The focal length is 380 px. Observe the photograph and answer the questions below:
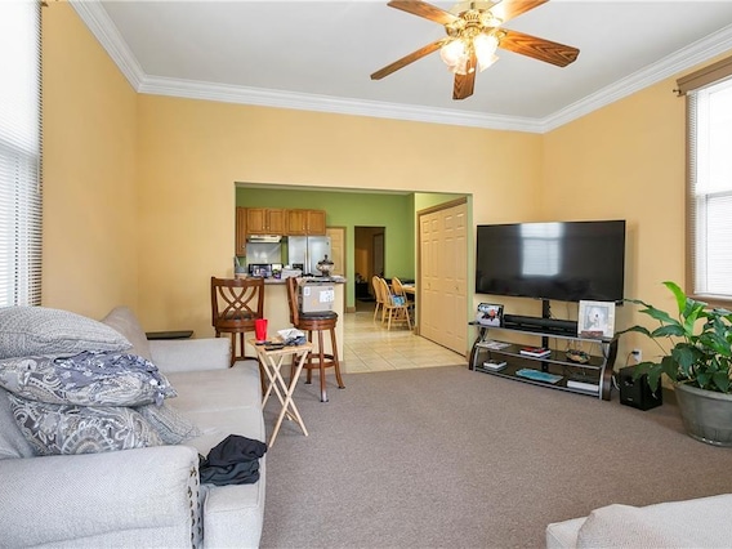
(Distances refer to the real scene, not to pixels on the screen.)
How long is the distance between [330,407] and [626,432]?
7.36 ft

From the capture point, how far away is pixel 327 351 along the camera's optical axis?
441 centimetres

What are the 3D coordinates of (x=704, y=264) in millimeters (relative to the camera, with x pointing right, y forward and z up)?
(2780, 3217, 79)

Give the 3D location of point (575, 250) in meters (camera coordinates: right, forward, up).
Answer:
(2.11, 3.90, 0.24)

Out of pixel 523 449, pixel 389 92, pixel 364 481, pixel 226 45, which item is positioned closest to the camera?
pixel 364 481

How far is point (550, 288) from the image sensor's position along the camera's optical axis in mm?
4038

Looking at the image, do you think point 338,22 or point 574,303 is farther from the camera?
point 574,303

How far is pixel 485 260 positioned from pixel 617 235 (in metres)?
1.32

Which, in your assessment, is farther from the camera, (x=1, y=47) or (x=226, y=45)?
(x=226, y=45)

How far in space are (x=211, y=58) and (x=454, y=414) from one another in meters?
3.64

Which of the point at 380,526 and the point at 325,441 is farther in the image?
the point at 325,441

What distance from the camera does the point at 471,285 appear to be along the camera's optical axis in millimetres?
4770

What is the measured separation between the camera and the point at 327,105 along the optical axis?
4.09m

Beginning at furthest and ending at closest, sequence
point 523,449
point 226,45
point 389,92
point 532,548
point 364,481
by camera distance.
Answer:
point 389,92, point 226,45, point 523,449, point 364,481, point 532,548

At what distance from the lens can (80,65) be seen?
95.6 inches

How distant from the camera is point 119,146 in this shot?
3.12 metres

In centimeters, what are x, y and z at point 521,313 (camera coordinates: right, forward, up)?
(192, 477, -49)

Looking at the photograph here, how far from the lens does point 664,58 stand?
133 inches

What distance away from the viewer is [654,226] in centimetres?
359

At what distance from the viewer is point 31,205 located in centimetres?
195

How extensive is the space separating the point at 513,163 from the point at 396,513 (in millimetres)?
4278

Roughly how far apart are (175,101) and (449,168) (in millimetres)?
3035

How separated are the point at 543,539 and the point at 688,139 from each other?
337 cm
